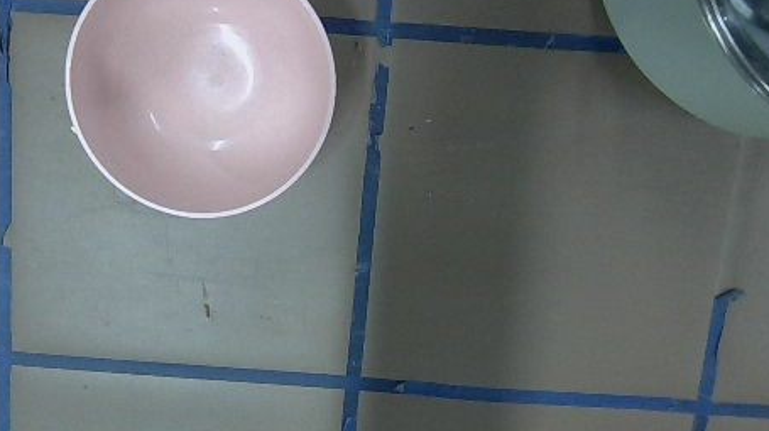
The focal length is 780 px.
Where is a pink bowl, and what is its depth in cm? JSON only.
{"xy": [201, 68], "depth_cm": 48.9}
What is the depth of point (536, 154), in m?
0.503
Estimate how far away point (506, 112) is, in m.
0.498
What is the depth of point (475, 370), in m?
0.532
